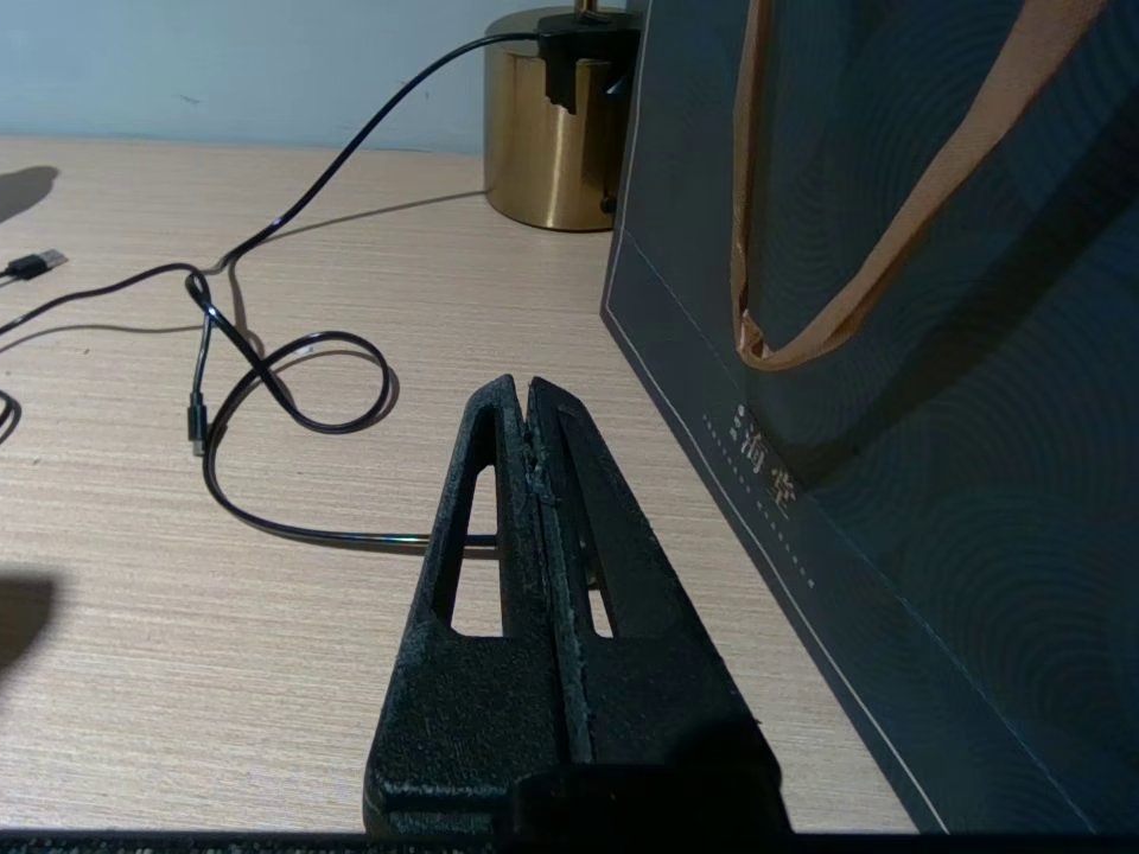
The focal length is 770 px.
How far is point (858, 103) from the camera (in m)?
0.19
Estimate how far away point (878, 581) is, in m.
0.21
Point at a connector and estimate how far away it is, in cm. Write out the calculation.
Location: (31, 265)
Edge pixels: (7, 274), (63, 255)
Apparent size = sqrt((63 - 7)**2 + (274 - 255)**2) = 59 px
True size ~ 3.2 cm
Depth = focal length * true size / apparent size = 770 * 3.2 / 59 = 41.8 cm
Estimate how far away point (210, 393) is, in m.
0.36
